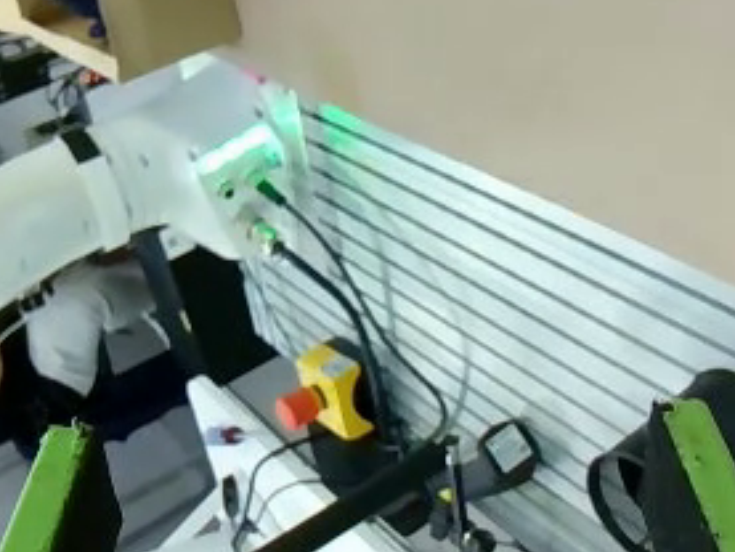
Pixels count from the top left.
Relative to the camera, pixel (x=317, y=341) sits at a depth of 41.9 inches.
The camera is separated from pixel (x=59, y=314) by 111.0 inches.
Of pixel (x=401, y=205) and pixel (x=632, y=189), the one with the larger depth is pixel (x=401, y=205).
